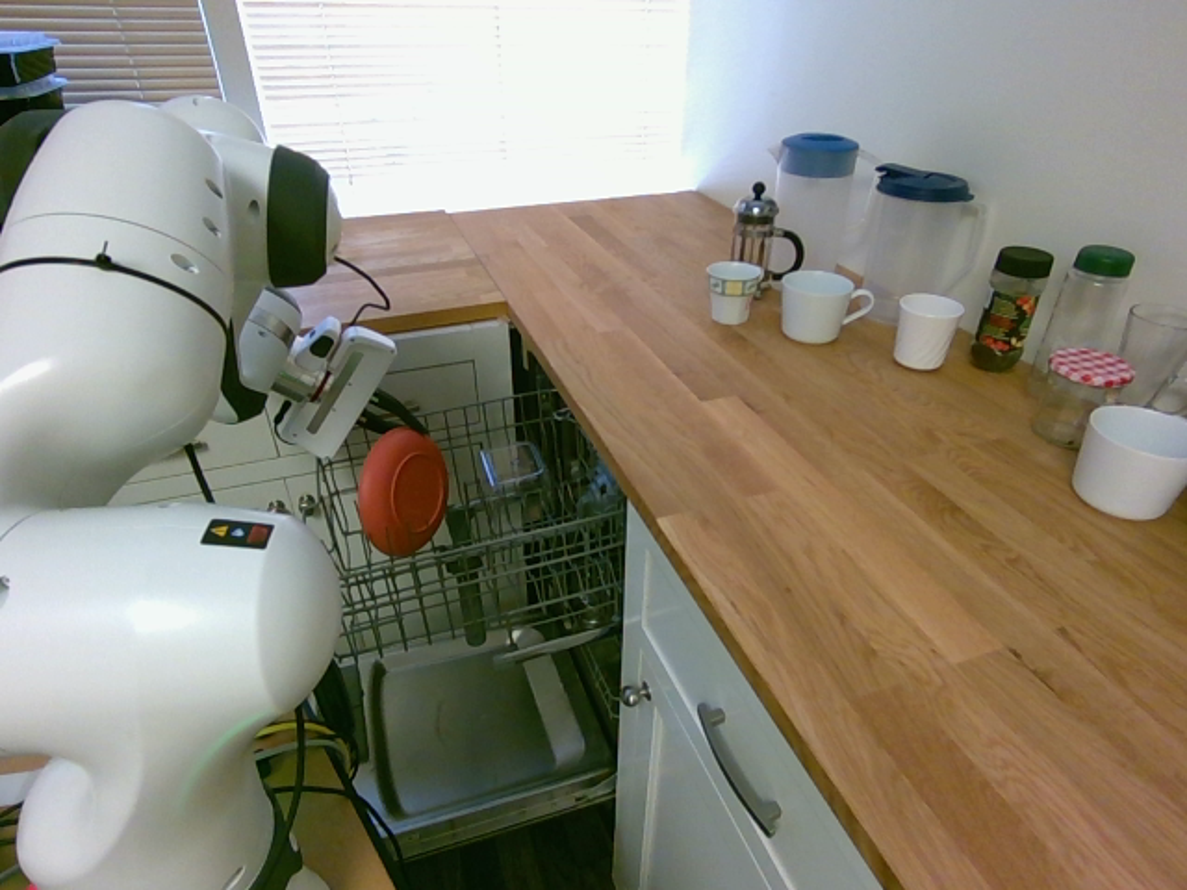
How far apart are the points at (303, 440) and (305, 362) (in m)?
0.13
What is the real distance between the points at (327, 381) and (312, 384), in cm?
2.2
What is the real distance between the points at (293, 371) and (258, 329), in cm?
11.5
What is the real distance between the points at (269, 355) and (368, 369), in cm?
16.5
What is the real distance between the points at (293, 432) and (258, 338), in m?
0.20
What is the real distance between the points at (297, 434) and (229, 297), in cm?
35.2
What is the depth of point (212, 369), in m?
0.77
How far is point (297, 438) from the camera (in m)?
1.03
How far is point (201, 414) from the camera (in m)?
0.85
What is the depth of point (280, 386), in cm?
97.0
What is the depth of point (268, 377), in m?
0.87
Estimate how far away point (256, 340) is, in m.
0.85
